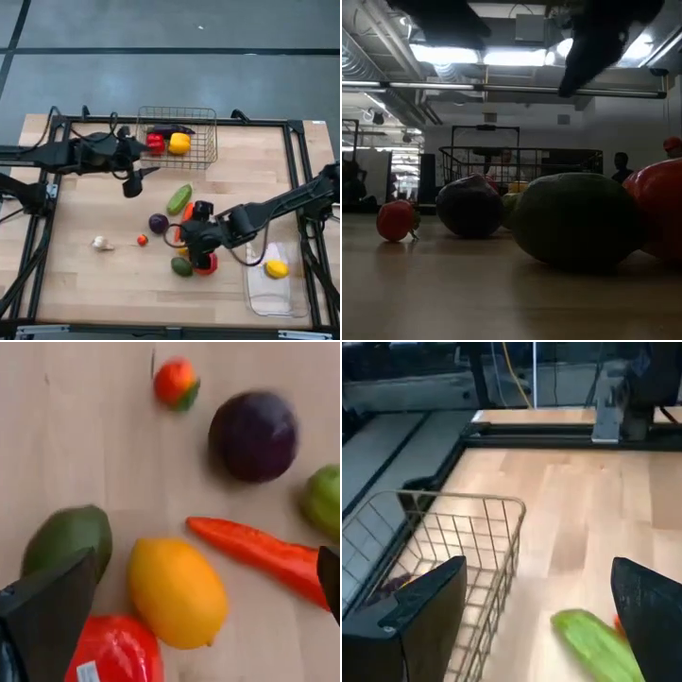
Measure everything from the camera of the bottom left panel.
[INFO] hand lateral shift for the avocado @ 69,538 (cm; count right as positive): -7.2
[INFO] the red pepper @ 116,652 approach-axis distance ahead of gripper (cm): 3.5
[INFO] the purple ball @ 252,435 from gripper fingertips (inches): 4.6
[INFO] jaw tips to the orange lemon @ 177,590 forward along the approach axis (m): 0.056
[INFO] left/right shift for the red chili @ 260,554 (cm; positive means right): +4.9
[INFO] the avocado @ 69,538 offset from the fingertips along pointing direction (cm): 6.8
